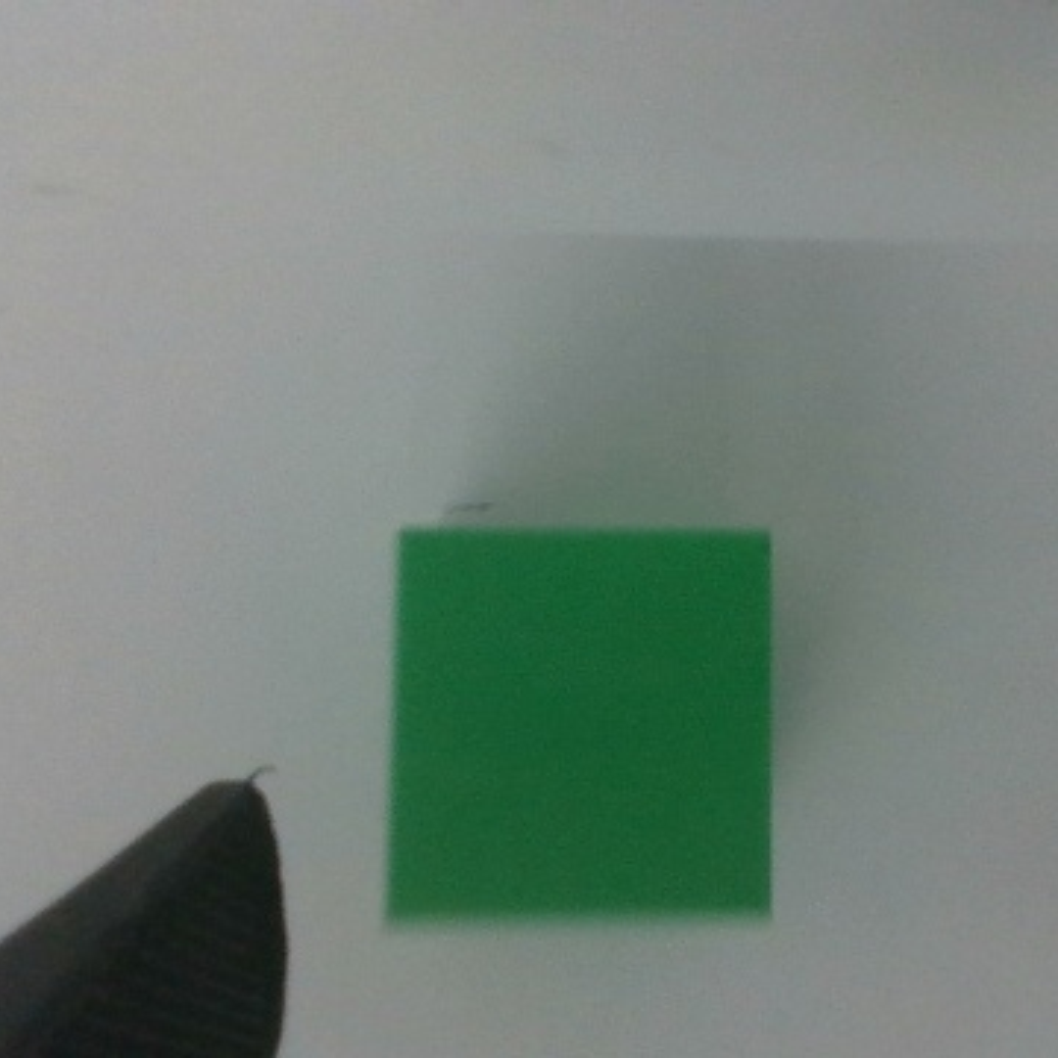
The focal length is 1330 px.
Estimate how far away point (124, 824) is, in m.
0.219
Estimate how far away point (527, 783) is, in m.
0.171
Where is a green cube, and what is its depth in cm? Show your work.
Position in the image: (580, 724)
Edge pixels: (578, 917), (582, 526)
Size in the image = √((582 − 578)² + (917 − 526)²) = 391 px
Physical size ≈ 5.1 cm
Distance from the camera = focal length × physical size ÷ size in the image = 1330 × 5.1 ÷ 391 = 17.3 cm
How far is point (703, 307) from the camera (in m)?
0.230
